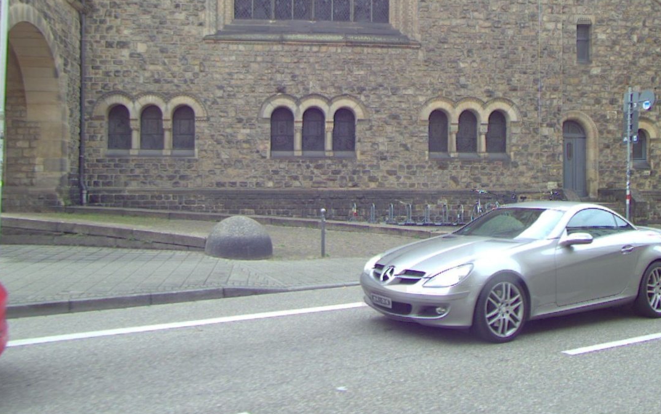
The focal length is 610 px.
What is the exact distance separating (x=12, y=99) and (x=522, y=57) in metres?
16.3

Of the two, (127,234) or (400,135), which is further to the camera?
(400,135)

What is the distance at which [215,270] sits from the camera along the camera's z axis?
8998mm

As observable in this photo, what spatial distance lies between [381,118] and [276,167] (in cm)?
384

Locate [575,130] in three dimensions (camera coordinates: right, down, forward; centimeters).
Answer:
(901, -271, 2229)

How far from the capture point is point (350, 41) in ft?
65.4

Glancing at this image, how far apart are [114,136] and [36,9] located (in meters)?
4.94

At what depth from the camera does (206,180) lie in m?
19.6

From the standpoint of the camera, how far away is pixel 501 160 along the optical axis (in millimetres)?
20714

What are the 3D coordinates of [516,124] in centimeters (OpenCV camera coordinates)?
(636, -271, 2068)

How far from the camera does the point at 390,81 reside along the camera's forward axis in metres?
20.2

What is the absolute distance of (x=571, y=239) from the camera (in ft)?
21.0

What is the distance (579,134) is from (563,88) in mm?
1780

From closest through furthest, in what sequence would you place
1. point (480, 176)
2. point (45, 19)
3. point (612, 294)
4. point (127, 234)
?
1. point (612, 294)
2. point (127, 234)
3. point (45, 19)
4. point (480, 176)

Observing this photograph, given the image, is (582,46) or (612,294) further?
(582,46)

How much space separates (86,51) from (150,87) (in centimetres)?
225

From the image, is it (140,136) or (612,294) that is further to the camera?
(140,136)

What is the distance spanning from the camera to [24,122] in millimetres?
17405

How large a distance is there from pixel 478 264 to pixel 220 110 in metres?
15.2

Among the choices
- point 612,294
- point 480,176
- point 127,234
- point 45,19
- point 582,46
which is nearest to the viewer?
point 612,294

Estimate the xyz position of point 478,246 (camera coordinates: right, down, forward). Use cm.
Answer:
(144, 36, 591)

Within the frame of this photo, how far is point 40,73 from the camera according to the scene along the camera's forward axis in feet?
56.3

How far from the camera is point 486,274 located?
19.0ft
